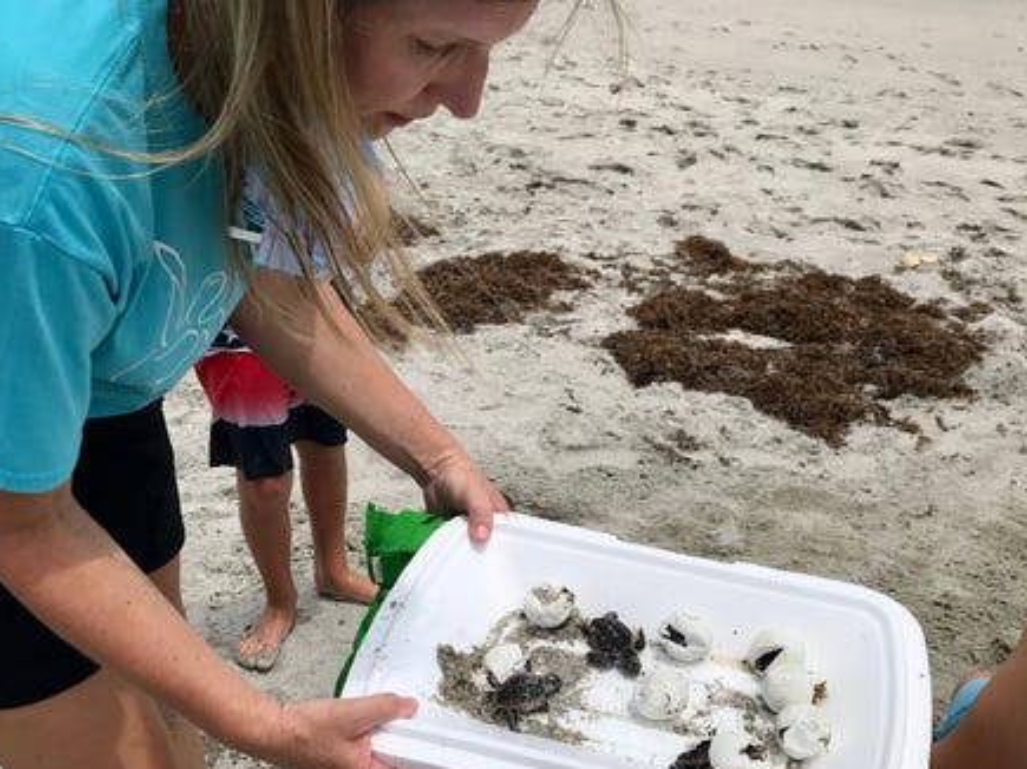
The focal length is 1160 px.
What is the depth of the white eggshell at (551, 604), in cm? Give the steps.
Opposite edges: (521, 606), (576, 606)
Actual span ≈ 7.5 cm
Apparent span = 576 - 521 = 55 px
Depth = focal length * actual span / apparent span = 1160 * 7.5 / 55 = 158.2 cm
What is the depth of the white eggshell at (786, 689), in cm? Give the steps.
Opposite edges: (760, 681), (818, 681)
Actual span ≈ 7.3 cm
Apparent span = 818 - 760 = 58 px
Depth = focal length * actual span / apparent span = 1160 * 7.3 / 58 = 146.0 cm
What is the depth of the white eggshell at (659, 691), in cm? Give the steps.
Opposite edges: (632, 695), (688, 695)
Actual span ≈ 7.2 cm
Apparent span = 688 - 632 = 56 px
Depth = focal length * actual span / apparent span = 1160 * 7.2 / 56 = 149.1 cm
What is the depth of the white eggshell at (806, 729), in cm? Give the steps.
Opposite edges: (801, 703), (801, 761)
Actual span ≈ 6.9 cm
Apparent span = 761 - 703 = 58 px
Depth = focal length * actual span / apparent span = 1160 * 6.9 / 58 = 138.0 cm
